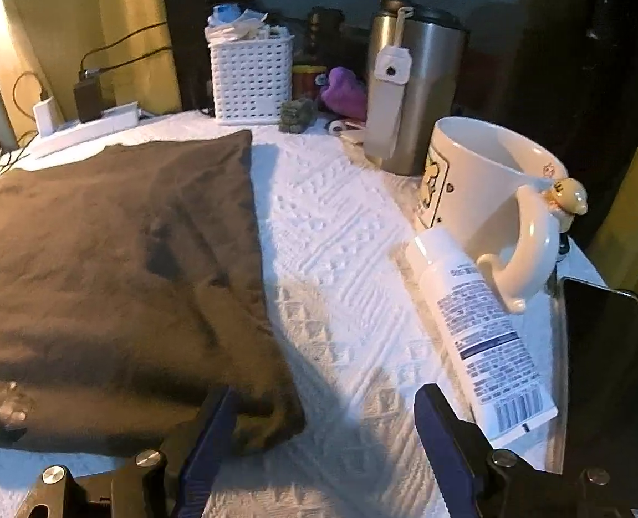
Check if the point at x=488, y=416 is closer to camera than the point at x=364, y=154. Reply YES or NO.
YES

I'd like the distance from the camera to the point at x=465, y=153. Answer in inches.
7.0 in

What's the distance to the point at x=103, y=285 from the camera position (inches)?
6.8 in

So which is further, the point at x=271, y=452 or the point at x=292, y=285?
the point at x=292, y=285

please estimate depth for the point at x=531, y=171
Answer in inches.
8.7 in

